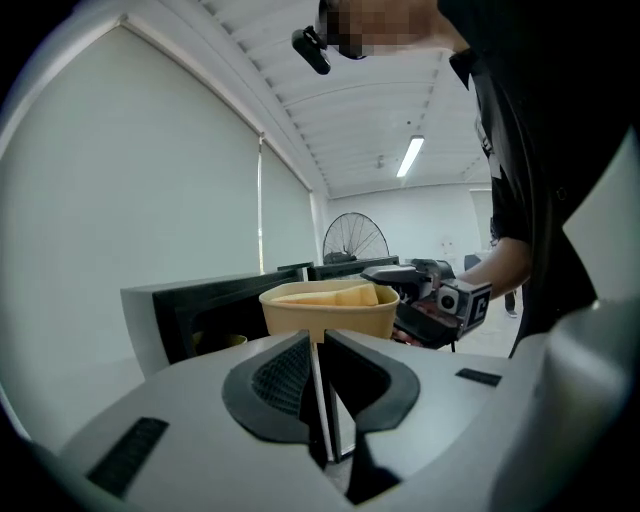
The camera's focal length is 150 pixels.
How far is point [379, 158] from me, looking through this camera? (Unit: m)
approx. 2.539 m
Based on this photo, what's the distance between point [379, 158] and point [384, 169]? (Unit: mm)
approx. 468 mm
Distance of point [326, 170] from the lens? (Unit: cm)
approx. 290.1 cm
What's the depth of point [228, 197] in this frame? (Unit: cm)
approx. 100.7 cm
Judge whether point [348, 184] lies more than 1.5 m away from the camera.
yes
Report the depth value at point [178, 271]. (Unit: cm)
approx. 62.6 cm
